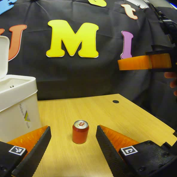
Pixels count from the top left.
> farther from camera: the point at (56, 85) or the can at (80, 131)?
Probably the point at (56, 85).
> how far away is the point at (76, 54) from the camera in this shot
Close to 56.7 cm.
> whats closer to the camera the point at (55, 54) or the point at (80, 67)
Pretty sure it's the point at (55, 54).
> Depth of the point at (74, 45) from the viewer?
About 53.6 cm.
